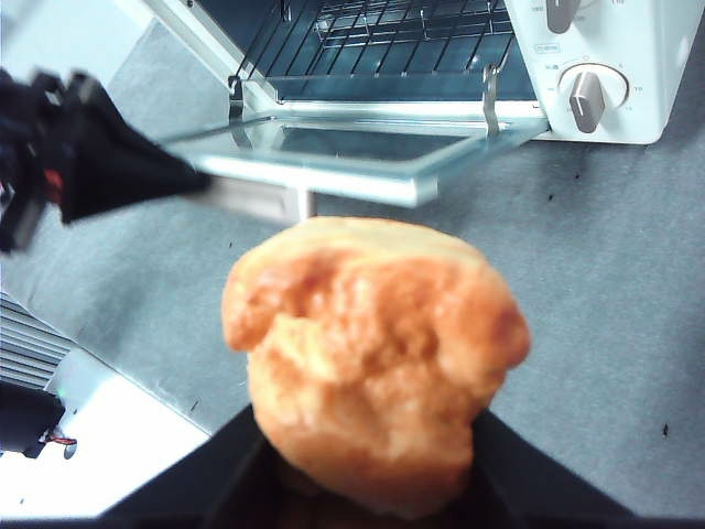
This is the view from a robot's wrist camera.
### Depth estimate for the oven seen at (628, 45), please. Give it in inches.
9.6

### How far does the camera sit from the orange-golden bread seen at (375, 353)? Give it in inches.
2.9

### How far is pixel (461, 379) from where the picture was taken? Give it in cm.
7.6

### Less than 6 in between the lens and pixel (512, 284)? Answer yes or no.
no

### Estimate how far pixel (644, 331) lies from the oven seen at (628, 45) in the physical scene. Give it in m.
0.155

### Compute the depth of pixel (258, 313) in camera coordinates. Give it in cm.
7.7

